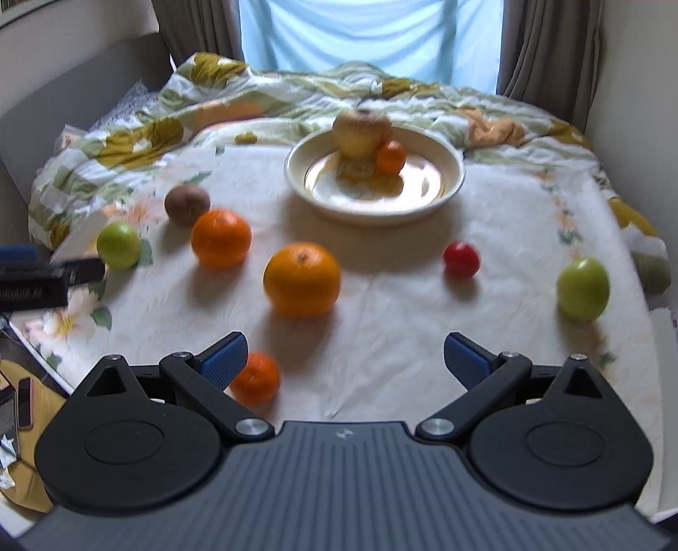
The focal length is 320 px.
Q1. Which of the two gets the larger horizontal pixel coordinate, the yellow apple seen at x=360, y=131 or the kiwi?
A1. the yellow apple

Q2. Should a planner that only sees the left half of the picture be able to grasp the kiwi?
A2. yes

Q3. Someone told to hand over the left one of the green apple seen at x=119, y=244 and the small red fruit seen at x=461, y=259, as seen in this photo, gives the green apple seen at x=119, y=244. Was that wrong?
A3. no

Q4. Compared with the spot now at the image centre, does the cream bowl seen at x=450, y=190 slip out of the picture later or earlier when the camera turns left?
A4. earlier

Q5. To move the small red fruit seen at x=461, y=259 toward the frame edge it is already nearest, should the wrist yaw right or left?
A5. left

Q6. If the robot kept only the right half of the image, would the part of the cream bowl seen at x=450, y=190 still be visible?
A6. yes

